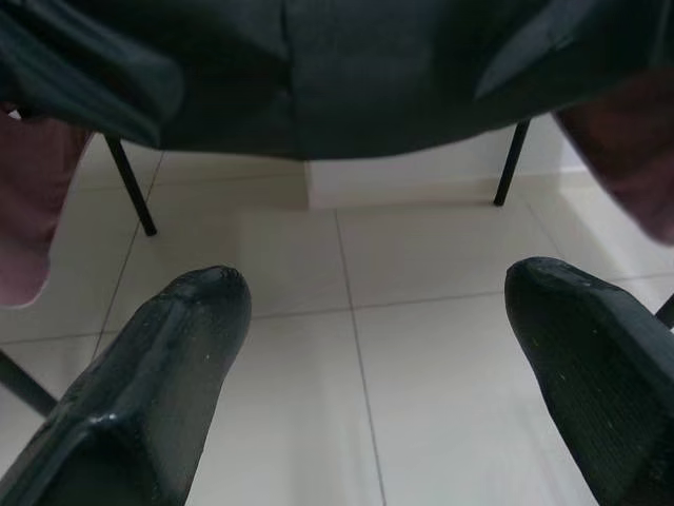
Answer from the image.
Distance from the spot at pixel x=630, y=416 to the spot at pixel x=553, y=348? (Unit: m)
0.021m
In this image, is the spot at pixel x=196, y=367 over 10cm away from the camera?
No
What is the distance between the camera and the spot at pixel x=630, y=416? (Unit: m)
0.060m
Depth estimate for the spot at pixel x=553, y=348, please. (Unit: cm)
8.0cm
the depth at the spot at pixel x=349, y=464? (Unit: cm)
73.1cm
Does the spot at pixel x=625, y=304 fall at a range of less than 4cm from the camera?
No
